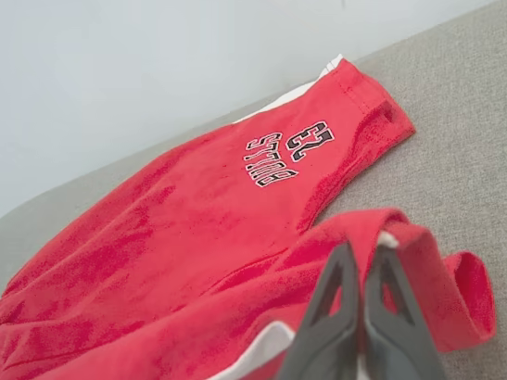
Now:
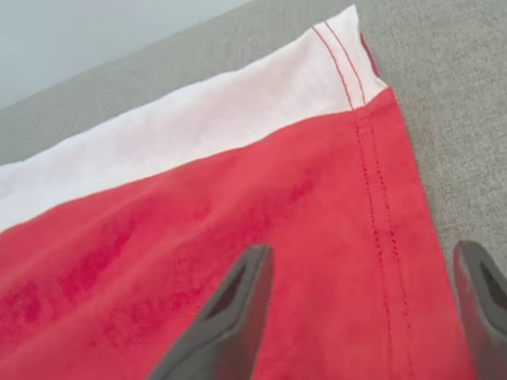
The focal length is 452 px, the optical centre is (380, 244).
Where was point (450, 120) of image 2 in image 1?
out of view
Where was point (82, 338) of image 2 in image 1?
hidden
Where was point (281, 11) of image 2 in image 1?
[461, 43]
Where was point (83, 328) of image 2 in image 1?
hidden
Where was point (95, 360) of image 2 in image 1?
hidden
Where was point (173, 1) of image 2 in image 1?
[344, 31]
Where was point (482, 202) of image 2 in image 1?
out of view
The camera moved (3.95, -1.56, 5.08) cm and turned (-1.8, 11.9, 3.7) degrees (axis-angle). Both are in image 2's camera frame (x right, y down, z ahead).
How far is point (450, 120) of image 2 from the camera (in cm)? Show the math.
In image 1: out of view, so can't triangulate
Depth by eye ≈ 16.6 cm
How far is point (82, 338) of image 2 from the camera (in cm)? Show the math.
In image 1: hidden, so can't triangulate
Depth by eye ≈ 15.4 cm
